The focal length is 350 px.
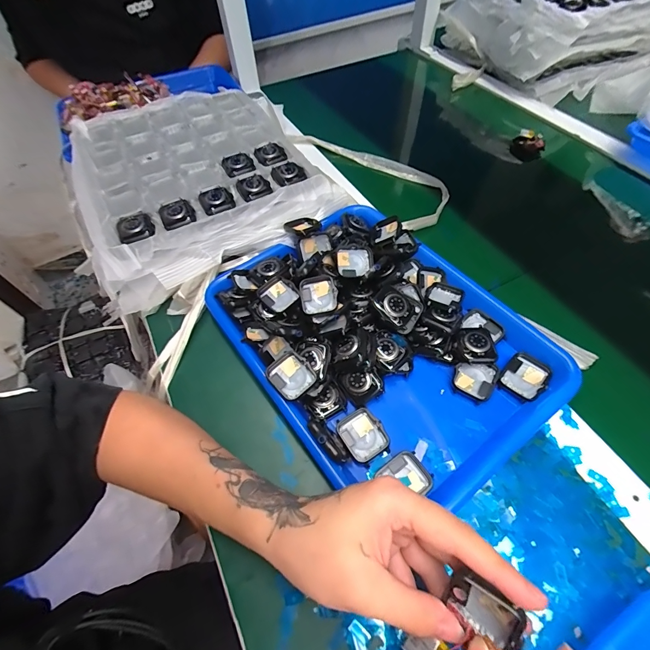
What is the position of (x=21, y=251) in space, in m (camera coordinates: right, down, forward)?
(-1.152, -0.277, 1.312)

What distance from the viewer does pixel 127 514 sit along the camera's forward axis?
75.2 centimetres

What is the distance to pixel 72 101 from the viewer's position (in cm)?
63.9

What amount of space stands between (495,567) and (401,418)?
163mm

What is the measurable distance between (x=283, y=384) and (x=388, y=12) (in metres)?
1.528

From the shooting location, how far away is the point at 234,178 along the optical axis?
44.6 cm

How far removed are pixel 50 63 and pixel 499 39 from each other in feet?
4.186

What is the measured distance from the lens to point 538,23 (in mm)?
585

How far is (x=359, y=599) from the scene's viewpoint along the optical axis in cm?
18.5

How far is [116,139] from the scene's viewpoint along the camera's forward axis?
1.690ft

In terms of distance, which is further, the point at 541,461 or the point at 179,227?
the point at 179,227

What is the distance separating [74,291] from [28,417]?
58.08 inches

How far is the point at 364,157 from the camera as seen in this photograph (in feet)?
1.875

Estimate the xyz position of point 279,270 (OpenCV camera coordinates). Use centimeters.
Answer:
(-5.3, -6.4, 40.6)

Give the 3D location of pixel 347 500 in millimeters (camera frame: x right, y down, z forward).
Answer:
(13, 106, 209)

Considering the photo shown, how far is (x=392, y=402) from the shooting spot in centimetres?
34.2

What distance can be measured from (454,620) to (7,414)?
12.70 inches

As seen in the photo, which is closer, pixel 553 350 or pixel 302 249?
pixel 553 350

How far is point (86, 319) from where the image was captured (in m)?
1.055

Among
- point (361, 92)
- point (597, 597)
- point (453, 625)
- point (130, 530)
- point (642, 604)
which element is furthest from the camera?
point (361, 92)

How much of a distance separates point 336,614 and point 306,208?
1.331 ft

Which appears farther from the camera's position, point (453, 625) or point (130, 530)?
point (130, 530)

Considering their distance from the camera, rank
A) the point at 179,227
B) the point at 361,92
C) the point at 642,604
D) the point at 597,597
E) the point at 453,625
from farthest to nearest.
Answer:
1. the point at 361,92
2. the point at 179,227
3. the point at 597,597
4. the point at 642,604
5. the point at 453,625
